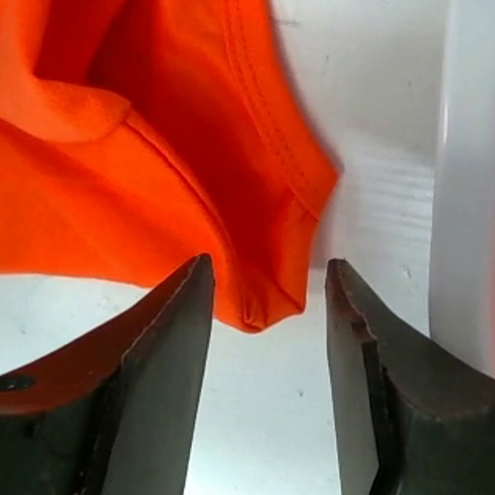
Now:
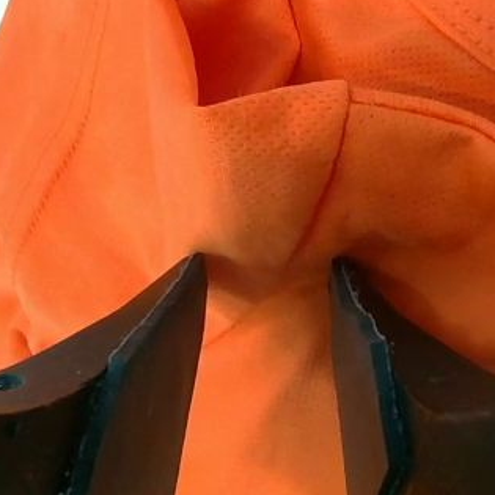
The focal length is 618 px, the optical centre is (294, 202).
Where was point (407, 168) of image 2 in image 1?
out of view
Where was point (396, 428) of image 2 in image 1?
on the gripper
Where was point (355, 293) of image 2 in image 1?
on the gripper
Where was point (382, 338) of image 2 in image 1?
on the gripper
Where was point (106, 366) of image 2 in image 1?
on the gripper
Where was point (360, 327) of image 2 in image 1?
on the gripper
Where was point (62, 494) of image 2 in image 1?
on the gripper
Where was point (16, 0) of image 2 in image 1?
out of view
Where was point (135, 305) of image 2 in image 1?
on the gripper
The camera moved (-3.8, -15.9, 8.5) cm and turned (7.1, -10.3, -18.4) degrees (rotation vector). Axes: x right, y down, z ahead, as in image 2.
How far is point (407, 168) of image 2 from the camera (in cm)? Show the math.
In image 1: out of view, so can't triangulate
Depth by eye ~ 11.9 cm
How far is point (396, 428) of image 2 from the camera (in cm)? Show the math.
In image 1: it moves with the camera, so can't triangulate
Depth by eye ~ 7.1 cm
